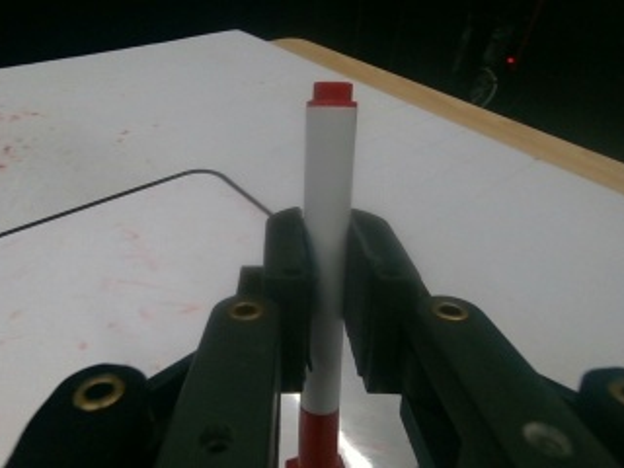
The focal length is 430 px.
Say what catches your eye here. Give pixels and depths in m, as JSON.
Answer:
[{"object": "red marker", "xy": [328, 242], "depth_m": 0.094}]

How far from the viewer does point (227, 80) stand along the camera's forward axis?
0.40m

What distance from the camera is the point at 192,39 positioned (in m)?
0.49

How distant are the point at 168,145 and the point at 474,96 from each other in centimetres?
174.5

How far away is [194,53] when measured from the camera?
453mm

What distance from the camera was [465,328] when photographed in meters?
0.07

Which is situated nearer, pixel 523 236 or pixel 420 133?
pixel 523 236

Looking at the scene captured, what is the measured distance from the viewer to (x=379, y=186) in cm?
27.6

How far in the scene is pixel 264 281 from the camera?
0.254ft

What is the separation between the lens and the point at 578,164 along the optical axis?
1.179 feet

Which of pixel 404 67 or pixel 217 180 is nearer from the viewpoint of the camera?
pixel 217 180

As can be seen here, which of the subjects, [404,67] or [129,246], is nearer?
[129,246]

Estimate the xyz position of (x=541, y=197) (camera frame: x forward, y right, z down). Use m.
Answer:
(0.283, 0.148, -0.023)

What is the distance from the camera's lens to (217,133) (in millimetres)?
316

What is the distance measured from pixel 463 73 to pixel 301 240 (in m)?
1.79

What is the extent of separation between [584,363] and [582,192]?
153 millimetres

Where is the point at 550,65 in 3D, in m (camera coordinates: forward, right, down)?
(1.624, 0.888, -0.630)

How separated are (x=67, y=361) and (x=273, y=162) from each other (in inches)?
7.02
